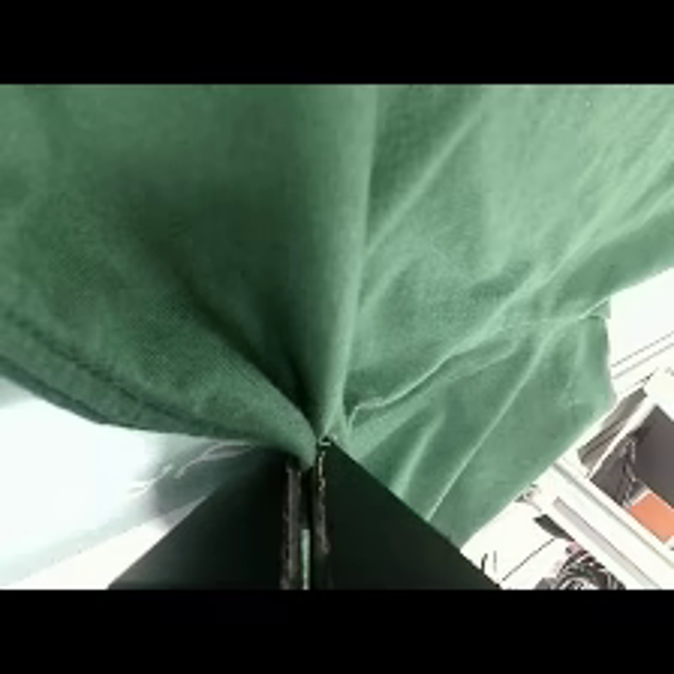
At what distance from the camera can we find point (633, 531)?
0.346 meters

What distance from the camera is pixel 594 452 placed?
0.542 metres

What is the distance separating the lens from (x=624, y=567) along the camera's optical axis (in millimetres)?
347

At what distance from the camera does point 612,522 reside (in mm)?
347

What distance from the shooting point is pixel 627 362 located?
16.42 inches

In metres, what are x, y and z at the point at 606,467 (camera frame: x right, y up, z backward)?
(0.237, -0.097, -0.585)

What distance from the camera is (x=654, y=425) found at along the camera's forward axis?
0.569 meters

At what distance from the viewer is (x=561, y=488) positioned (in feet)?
1.152

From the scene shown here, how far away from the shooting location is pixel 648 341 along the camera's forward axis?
423 mm

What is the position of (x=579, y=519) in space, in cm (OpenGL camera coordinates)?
(12.8, -8.2, -34.9)

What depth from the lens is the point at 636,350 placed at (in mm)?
417

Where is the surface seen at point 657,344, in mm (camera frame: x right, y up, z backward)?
(209, 3, -440)
